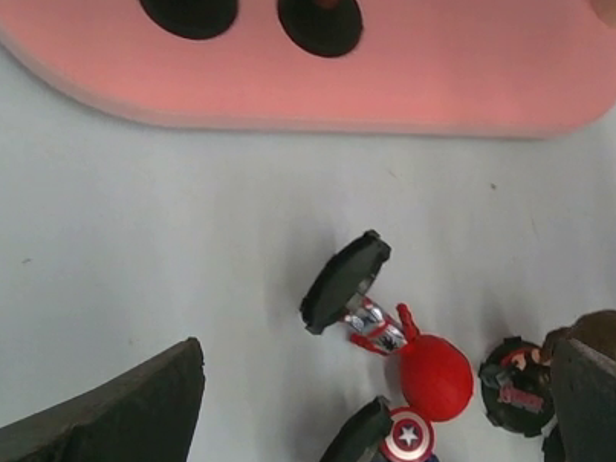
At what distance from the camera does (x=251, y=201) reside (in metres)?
0.313

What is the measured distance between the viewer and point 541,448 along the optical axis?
0.328m

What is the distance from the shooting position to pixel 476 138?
1.214 ft

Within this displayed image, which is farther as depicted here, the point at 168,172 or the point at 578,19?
the point at 578,19

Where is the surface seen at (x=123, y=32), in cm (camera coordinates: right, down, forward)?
(-8.1, -8.7, 28.5)

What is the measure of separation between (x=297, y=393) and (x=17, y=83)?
0.192 meters

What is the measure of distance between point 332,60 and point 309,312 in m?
0.131

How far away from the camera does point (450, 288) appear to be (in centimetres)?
33.6

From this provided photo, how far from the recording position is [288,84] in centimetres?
30.6

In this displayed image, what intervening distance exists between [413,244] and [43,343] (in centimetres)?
19.1

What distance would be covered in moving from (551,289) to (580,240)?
0.144 feet

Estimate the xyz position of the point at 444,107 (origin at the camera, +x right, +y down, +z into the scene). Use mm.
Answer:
(76, -68, 334)

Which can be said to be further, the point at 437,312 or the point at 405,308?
the point at 437,312

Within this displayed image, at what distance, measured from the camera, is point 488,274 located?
34.7cm

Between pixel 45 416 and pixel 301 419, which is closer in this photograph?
pixel 45 416

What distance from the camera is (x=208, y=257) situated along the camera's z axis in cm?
29.8

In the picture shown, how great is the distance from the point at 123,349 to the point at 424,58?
21.9cm

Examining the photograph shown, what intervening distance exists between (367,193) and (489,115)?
8.6 centimetres

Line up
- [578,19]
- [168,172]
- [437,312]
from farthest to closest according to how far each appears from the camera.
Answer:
[578,19], [437,312], [168,172]

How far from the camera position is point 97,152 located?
0.295 metres

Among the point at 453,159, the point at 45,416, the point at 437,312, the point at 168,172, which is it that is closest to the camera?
the point at 45,416

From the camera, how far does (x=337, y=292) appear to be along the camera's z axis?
0.902 feet

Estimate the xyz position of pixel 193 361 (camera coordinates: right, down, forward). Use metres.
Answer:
(-0.027, 0.032, 0.146)
